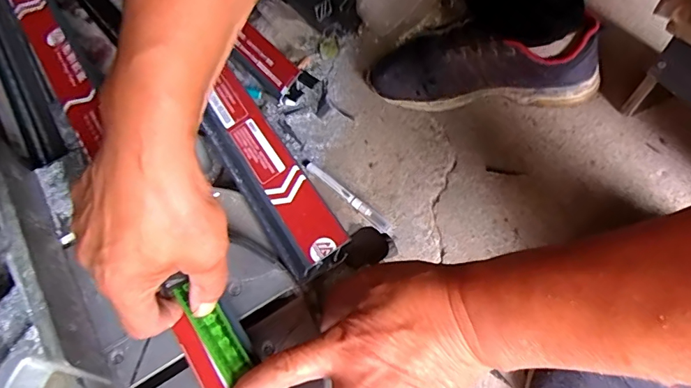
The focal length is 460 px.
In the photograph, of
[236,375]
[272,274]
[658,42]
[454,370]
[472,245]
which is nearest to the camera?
[454,370]

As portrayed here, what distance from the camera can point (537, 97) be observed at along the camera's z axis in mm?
598

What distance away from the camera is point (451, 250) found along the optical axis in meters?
0.512

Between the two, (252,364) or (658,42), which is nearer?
(252,364)

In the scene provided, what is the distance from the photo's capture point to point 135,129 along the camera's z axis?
23.8 centimetres

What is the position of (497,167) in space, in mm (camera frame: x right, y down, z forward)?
(186, -33, 567)

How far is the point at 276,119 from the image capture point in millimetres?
603

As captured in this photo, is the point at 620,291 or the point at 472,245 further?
the point at 472,245

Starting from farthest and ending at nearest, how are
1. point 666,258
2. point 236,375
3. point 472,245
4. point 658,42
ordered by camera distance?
point 658,42, point 472,245, point 236,375, point 666,258

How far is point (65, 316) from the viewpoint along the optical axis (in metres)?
0.324

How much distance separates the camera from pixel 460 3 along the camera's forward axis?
24.87 inches

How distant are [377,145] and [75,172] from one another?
0.331 metres

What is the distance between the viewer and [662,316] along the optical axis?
0.200 meters

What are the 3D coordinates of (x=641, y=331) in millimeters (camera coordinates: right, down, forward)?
(133, 62, 208)

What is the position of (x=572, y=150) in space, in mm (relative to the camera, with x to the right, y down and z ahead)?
(283, -54, 577)

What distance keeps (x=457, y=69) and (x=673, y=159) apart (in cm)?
28.5

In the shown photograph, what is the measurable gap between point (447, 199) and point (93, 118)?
0.380 meters

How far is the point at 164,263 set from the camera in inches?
10.56

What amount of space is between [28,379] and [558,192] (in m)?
0.538

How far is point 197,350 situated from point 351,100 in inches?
15.27

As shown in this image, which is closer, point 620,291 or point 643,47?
point 620,291

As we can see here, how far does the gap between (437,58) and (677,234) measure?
41.6 centimetres

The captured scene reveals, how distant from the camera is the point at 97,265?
0.266 m
